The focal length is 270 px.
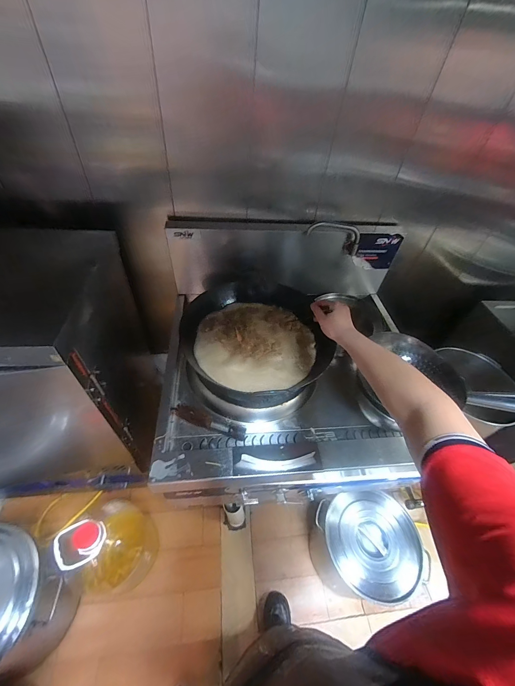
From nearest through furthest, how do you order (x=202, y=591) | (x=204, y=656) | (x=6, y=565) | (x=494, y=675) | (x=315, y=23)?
1. (x=494, y=675)
2. (x=315, y=23)
3. (x=6, y=565)
4. (x=204, y=656)
5. (x=202, y=591)

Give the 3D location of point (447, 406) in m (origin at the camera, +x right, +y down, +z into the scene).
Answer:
(0.262, 0.087, 0.377)

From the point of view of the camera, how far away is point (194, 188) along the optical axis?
0.957 m

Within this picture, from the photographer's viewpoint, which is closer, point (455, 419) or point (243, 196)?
point (455, 419)

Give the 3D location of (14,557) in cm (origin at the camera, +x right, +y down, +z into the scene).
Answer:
(-77.7, 68.5, 87.7)

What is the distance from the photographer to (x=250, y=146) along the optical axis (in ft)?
2.935

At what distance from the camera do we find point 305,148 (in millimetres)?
921

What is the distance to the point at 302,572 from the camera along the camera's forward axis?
125.2cm

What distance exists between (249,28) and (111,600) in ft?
6.481

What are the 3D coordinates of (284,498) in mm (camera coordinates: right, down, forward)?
(84, 488, 863)

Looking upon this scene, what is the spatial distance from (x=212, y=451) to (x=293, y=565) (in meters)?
0.928

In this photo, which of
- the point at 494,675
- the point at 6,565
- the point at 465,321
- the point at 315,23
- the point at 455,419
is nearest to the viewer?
the point at 494,675

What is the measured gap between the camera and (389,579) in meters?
1.006

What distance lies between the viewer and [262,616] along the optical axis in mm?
1138

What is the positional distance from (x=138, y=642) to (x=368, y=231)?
1.820 metres

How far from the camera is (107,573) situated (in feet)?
3.097

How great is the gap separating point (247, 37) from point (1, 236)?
893mm

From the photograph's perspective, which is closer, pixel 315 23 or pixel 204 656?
pixel 315 23

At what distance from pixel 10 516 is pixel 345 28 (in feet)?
7.422

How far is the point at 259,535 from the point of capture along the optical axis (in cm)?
131.8

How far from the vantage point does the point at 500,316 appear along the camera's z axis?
1.293 metres

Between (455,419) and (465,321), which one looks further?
(465,321)

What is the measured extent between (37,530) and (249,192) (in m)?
1.755
